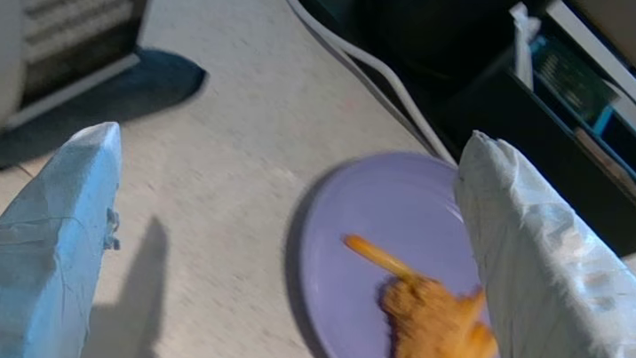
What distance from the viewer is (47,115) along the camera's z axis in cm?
33.1

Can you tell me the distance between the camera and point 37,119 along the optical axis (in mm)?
327

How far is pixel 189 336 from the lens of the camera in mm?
325

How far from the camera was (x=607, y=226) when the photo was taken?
1.503 feet

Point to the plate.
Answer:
(376,228)

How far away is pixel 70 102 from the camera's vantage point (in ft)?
1.116

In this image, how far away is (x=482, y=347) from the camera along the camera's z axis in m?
0.409

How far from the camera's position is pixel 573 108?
462 millimetres

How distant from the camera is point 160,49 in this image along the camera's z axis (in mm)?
401
